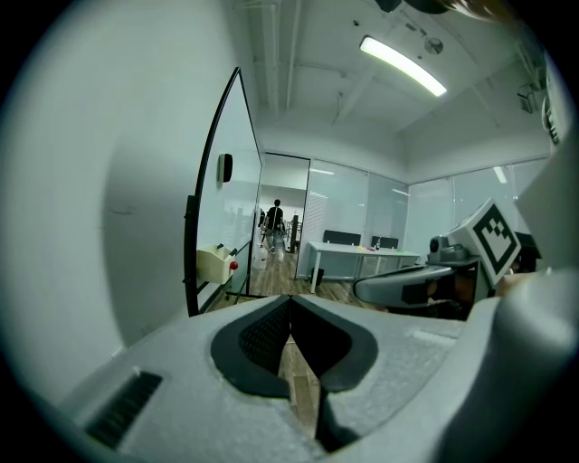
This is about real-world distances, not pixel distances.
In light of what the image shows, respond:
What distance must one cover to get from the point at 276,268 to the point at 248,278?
4.244 feet

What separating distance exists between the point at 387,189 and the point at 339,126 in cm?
174.5

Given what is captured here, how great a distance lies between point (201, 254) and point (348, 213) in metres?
2.633

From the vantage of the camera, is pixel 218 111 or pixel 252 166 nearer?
pixel 218 111

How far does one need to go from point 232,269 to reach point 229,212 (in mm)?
319

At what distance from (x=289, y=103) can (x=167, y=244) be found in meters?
3.325

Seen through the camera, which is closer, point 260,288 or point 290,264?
point 260,288

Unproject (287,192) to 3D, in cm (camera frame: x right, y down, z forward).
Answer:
(-7.2, -85.7, 307.6)

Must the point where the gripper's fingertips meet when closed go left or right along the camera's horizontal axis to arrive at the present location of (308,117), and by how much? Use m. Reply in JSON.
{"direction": "right", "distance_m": 0.384}

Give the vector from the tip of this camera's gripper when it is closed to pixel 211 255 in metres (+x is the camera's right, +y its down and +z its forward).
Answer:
(-0.263, 0.031, 0.291)

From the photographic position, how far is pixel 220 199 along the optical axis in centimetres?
52.8

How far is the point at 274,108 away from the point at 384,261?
3897mm

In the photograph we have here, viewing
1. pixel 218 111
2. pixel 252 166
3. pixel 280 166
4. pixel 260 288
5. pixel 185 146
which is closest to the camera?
pixel 185 146

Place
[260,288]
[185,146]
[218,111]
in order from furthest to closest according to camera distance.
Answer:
[260,288] → [218,111] → [185,146]

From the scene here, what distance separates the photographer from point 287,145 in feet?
7.977

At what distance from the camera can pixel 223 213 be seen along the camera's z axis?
59.4 centimetres

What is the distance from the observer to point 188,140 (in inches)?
10.22

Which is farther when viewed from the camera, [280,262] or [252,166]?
[280,262]

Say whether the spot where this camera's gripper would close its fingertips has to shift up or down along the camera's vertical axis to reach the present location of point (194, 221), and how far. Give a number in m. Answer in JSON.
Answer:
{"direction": "up", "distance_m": 0.077}

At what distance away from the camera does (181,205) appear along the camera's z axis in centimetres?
29.2

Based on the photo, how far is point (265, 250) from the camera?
107.78 inches

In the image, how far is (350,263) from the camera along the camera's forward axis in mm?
2566

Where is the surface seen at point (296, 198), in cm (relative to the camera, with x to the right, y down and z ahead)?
(13.7, -71.3, 309.8)

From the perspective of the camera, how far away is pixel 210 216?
0.460m

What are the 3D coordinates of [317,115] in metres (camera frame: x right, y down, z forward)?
(0.591, -2.448, 2.396)

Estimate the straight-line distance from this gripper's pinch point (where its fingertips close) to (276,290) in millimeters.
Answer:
2115

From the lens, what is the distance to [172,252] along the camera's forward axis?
27.7 centimetres
